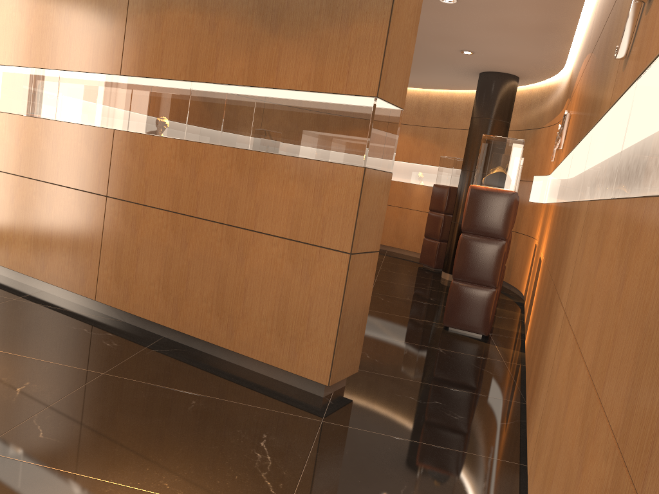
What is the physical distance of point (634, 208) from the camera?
1.47m

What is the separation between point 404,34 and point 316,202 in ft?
3.71

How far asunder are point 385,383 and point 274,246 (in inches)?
49.9

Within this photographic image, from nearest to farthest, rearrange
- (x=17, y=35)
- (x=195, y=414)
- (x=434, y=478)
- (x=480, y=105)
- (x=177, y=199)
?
(x=434, y=478) → (x=195, y=414) → (x=177, y=199) → (x=17, y=35) → (x=480, y=105)

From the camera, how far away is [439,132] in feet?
36.6

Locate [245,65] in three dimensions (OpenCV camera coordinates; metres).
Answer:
(-0.55, -1.18, 3.72)

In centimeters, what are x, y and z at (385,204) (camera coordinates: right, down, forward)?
(36, -27, 366)

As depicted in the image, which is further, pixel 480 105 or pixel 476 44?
pixel 480 105

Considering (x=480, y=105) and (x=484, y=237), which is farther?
(x=480, y=105)

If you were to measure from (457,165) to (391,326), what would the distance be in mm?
5040

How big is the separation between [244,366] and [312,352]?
59 centimetres

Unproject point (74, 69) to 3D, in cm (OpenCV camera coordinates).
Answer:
(-202, -141, 453)

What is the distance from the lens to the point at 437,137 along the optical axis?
1118 cm

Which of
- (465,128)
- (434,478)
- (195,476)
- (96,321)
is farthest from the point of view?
(465,128)

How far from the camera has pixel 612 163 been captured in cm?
209

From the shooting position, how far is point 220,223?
12.7 ft

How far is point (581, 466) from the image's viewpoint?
1.48m

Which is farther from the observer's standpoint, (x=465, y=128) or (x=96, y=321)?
(x=465, y=128)

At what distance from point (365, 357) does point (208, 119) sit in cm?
216

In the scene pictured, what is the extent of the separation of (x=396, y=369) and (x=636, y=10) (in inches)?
116

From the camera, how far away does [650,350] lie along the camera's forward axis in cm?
106

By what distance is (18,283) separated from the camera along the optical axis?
499 cm

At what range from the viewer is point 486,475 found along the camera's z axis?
2915 millimetres
